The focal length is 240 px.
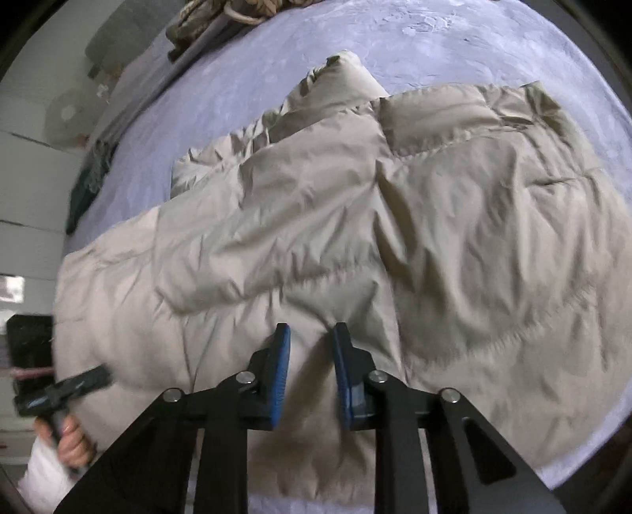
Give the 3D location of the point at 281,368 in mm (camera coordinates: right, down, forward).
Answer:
(-11, 39, 89)

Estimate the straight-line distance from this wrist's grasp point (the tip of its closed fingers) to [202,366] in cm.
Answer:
7.2

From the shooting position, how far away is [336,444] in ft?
0.312

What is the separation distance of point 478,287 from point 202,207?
179 millimetres

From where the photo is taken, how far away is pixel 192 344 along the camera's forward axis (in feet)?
0.465

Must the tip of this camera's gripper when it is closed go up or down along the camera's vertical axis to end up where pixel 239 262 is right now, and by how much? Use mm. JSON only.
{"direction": "up", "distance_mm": 41}

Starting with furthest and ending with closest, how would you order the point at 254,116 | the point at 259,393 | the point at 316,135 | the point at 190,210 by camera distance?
the point at 254,116 > the point at 190,210 > the point at 316,135 > the point at 259,393

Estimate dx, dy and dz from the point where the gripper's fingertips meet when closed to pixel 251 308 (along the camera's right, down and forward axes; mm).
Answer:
(-35, -14, 6)

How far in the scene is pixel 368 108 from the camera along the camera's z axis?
0.135 metres

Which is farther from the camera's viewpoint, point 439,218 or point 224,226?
point 224,226

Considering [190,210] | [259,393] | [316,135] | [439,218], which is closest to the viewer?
[259,393]

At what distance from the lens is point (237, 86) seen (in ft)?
0.956

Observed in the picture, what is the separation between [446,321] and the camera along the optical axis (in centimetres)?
9.3

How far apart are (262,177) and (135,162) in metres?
0.460

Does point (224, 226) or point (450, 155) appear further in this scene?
point (224, 226)

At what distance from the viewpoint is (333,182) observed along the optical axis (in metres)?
0.132

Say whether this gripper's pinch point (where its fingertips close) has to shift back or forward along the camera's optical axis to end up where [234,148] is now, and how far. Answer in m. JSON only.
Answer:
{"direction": "forward", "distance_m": 0.079}

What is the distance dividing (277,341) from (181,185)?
0.190 meters

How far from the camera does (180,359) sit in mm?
140

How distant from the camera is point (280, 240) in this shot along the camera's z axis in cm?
13.7

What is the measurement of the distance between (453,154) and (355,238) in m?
0.076

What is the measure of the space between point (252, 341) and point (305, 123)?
150mm

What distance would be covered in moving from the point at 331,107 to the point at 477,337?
0.166m

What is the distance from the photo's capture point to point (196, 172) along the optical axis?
0.207 meters

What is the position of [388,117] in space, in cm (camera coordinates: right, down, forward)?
(5.1, -9.9, 13.0)

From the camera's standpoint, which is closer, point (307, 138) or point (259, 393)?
point (259, 393)

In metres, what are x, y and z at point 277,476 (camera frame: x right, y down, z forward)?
(-0.018, 0.118, 0.100)
